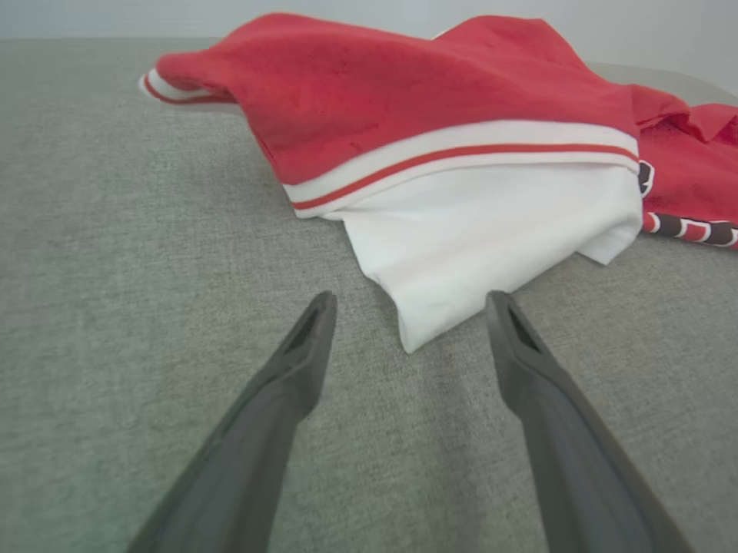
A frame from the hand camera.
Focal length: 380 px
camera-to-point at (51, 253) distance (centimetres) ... 12.9
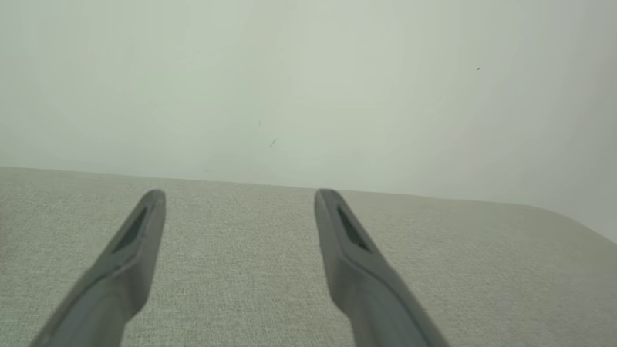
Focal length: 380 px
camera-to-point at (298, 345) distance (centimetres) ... 24.9
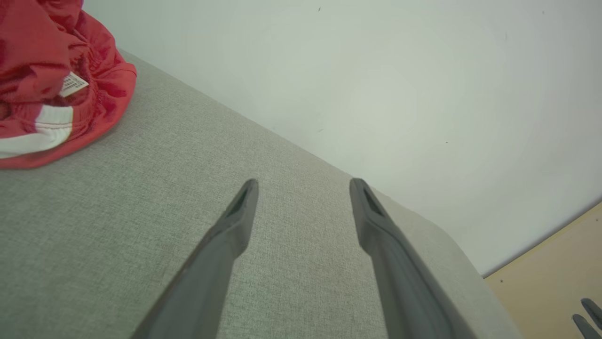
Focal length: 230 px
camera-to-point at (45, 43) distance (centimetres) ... 13.6
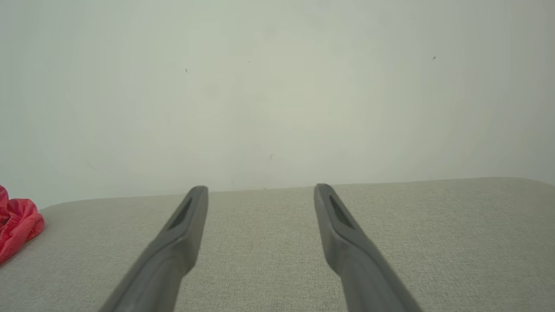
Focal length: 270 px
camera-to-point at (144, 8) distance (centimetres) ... 61.0
